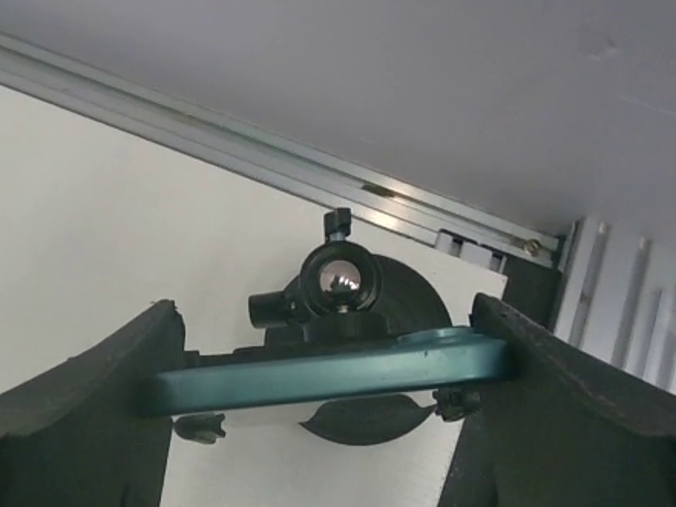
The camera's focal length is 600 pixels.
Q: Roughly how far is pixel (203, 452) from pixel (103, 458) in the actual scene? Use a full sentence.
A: A string stretched from pixel (203, 452) to pixel (103, 458) would measure 284 millimeters.
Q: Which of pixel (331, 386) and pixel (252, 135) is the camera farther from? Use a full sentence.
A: From the camera's viewpoint, the farther of pixel (331, 386) and pixel (252, 135) is pixel (252, 135).
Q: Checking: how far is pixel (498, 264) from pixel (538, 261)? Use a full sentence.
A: distance from pixel (498, 264) to pixel (538, 261) is roughly 33 millimeters
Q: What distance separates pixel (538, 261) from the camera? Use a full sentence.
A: The scene depth at pixel (538, 261) is 432 millimeters.
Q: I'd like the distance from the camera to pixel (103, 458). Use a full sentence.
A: Looking through the camera, pixel (103, 458) is about 96 millimeters away.
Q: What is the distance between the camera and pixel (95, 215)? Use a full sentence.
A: Pixel (95, 215) is at a depth of 399 millimeters.
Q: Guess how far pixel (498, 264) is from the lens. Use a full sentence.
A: In this image, the depth of pixel (498, 264) is roughly 423 millimeters.
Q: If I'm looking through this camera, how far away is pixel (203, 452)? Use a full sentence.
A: Pixel (203, 452) lies at roughly 362 millimeters from the camera.
